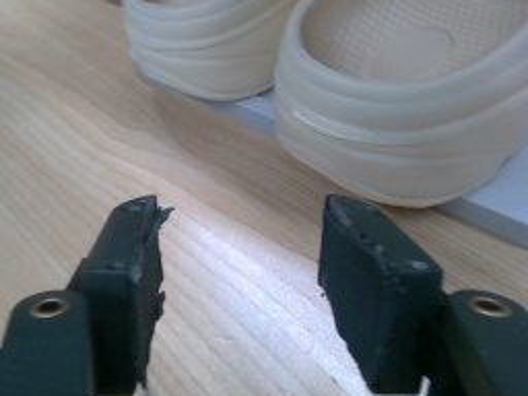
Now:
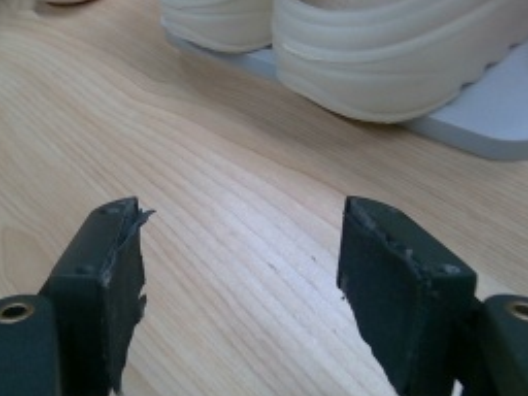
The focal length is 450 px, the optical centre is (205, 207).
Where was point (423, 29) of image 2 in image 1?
[475, 107]
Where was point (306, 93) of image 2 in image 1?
[318, 168]
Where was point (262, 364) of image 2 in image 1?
out of view
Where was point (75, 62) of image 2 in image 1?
[28, 97]
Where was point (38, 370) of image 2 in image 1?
on the gripper
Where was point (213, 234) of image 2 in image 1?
[204, 339]
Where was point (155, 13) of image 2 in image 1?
[122, 40]
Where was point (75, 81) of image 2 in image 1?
[28, 121]
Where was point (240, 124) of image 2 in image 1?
[230, 189]
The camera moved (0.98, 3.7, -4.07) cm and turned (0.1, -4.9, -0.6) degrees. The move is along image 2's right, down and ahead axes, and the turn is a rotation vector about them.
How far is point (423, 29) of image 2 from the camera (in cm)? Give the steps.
Match in image 1: (475, 107)
Lens distortion: small
Corrected for the turn = (475, 107) rotated by (-0.1, 4.9, 0.6) degrees = (531, 105)
Parallax in x = 531 - 423 = 108 px
Pixels from centre = 531 - 205 = 326 px
Depth = (focal length × move right - pixels from centre × move ahead) / parallax = (450 × 0.98 - 326 × (-4.07)) / 108 = (441 - (-1326.82)) / 108 = 1767.82 / 108 = 16.4 cm
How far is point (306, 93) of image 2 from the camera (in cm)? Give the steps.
Match in image 1: (318, 168)
Lens distortion: small
Corrected for the turn = (318, 168) rotated by (-0.1, 4.9, 0.6) degrees = (360, 169)
Parallax in y = 169 - 93 = 76 px
Pixels from centre = 169 - 207 = -38 px
Depth = (focal length × move down - pixels from centre × move ahead) / parallax = (450 × 3.7 - (-38) × (-4.07)) / 76 = (1665 - 154.66) / 76 = 1510.34 / 76 = 19.9 cm
